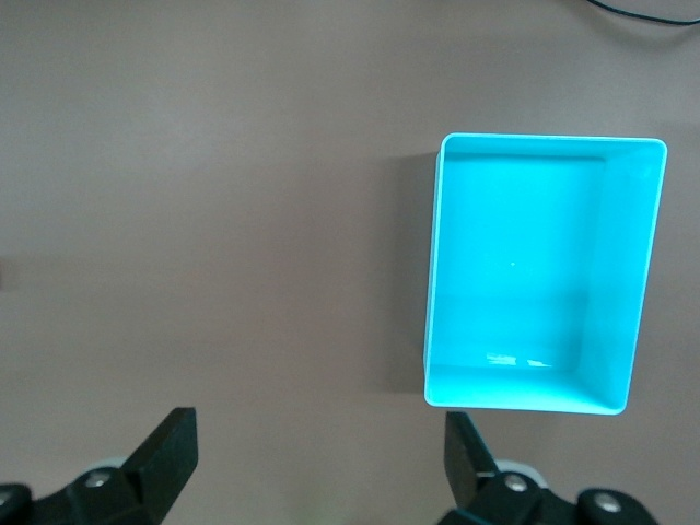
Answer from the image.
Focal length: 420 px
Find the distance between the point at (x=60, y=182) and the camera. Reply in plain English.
Maybe 58.6 centimetres.

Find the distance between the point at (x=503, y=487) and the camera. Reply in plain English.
Maybe 10.2 centimetres.

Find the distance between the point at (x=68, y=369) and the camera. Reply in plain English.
Maybe 63.8 centimetres.

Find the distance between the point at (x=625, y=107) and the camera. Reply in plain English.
Maybe 53.3 centimetres.

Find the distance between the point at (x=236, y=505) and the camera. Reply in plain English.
Maybe 66.9 centimetres.

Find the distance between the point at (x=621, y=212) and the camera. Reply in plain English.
Maybe 51.6 centimetres.

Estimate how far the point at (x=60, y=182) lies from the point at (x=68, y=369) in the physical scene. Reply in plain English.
About 28.0 centimetres apart.

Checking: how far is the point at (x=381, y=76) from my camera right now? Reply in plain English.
Its depth is about 54.1 centimetres.

